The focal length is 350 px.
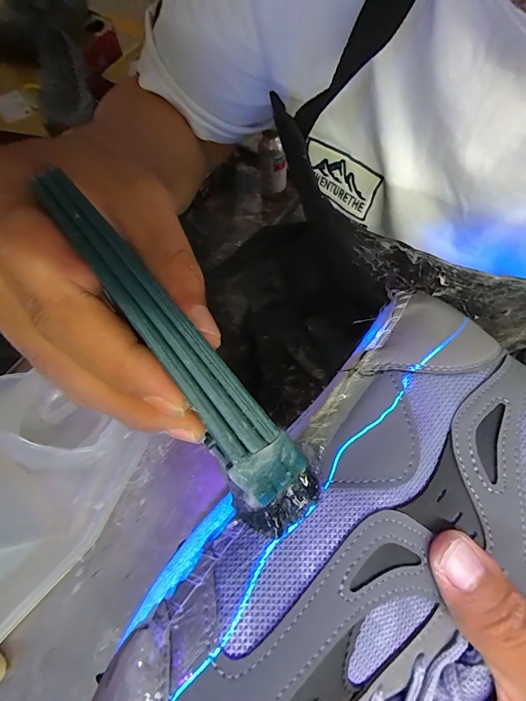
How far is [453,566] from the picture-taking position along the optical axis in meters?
0.12

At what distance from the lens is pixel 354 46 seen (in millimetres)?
171

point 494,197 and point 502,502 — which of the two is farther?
point 494,197

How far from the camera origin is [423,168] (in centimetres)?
21.2

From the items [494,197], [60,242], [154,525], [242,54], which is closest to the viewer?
[60,242]

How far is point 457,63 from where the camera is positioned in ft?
0.55

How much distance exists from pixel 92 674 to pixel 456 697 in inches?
10.25

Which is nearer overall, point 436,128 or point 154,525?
point 436,128

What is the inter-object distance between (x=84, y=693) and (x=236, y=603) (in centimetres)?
24.3

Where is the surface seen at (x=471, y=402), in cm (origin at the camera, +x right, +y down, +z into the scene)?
(8.7, 2.2, 14.7)

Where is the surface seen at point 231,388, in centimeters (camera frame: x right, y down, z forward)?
(-1.0, 1.2, 11.4)

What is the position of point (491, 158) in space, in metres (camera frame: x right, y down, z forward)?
(0.119, -0.100, 0.181)

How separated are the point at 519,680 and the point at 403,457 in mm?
75

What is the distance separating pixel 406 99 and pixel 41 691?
460 mm

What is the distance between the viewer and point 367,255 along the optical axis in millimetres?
204

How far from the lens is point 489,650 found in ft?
0.39

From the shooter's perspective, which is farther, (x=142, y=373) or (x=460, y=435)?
(x=460, y=435)

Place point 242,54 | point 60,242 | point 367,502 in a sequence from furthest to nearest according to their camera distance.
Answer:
point 242,54 → point 367,502 → point 60,242

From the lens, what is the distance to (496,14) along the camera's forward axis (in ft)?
0.49

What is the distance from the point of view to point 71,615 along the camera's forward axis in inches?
10.59

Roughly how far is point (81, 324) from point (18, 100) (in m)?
1.27

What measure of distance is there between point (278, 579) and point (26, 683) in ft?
0.91

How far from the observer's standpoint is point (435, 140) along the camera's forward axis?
196mm
